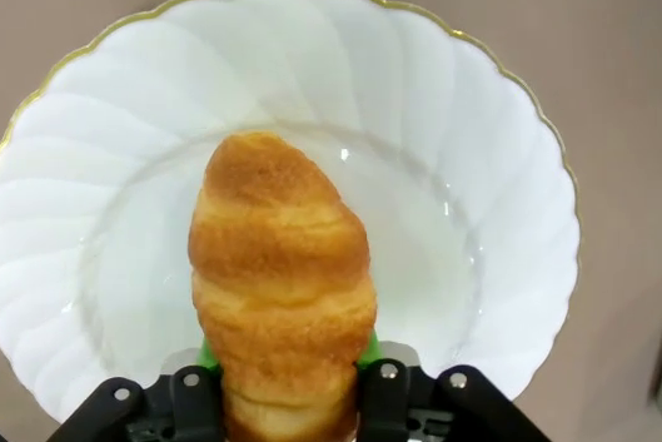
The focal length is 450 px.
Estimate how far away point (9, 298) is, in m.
0.139
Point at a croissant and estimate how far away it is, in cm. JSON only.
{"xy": [280, 264], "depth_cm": 9.9}
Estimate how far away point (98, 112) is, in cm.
11.5
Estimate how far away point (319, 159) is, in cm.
12.8
